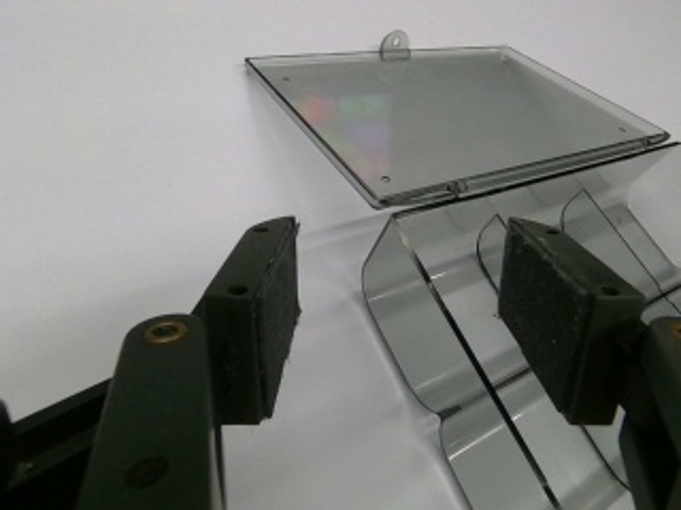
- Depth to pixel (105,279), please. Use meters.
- Pixel (105,279) sits about 0.161 meters away.
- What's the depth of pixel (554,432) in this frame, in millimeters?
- The depth is 172 millimeters.
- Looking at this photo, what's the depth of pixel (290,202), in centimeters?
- Estimated at 19.7 centimeters.
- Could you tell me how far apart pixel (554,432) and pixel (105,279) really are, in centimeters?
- Just about 17.3 centimeters.
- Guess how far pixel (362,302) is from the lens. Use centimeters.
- 18.1 centimeters, roughly.
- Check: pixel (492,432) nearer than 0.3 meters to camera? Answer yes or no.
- Yes
